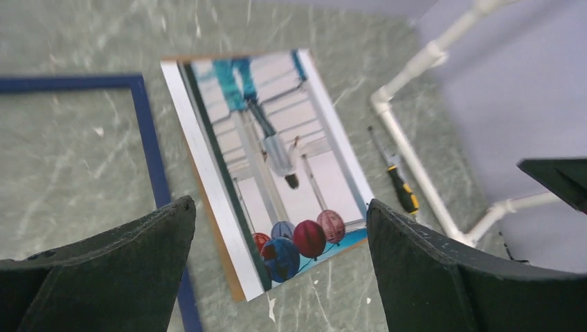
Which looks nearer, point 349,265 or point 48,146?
point 48,146

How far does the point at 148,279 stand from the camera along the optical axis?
0.10m

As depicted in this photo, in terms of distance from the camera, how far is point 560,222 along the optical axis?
0.65 meters

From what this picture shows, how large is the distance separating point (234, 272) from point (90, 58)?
39.0 centimetres

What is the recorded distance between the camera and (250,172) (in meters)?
0.49

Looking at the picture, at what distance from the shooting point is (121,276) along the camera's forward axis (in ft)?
0.28

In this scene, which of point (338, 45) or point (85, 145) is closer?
point (85, 145)

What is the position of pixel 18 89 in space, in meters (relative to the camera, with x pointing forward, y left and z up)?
(0.392, 0.364, 0.104)

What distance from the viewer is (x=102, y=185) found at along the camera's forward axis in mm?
404

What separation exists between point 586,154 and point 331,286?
1.928 feet

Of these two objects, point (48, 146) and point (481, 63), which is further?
point (481, 63)

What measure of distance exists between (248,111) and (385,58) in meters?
0.42

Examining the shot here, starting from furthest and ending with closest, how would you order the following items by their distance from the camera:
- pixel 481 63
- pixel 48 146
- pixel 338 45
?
pixel 481 63 → pixel 338 45 → pixel 48 146

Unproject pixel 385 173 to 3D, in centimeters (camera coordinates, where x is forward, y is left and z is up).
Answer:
(62.3, -19.3, -1.1)

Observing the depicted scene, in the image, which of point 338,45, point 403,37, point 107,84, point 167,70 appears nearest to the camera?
point 107,84

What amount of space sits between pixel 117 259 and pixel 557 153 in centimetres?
83.5

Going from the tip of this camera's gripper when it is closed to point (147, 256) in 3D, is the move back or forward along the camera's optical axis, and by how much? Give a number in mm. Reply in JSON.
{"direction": "back", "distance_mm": 49}

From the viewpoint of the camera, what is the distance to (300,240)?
492mm

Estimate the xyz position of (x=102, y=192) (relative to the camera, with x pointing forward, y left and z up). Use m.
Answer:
(0.400, 0.258, -0.033)

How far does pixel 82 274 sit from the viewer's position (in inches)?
2.73

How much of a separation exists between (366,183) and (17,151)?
1.779 feet

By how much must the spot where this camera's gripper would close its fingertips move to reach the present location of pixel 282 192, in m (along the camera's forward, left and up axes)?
(0.358, 0.012, -0.024)

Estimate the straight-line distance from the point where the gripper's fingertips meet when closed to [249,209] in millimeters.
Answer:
335

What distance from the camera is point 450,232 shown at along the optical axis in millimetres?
616

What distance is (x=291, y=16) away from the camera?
2.149 feet

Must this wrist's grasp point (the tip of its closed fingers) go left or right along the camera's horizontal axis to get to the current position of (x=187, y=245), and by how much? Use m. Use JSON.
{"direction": "left", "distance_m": 0.042}

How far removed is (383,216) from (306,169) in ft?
1.39
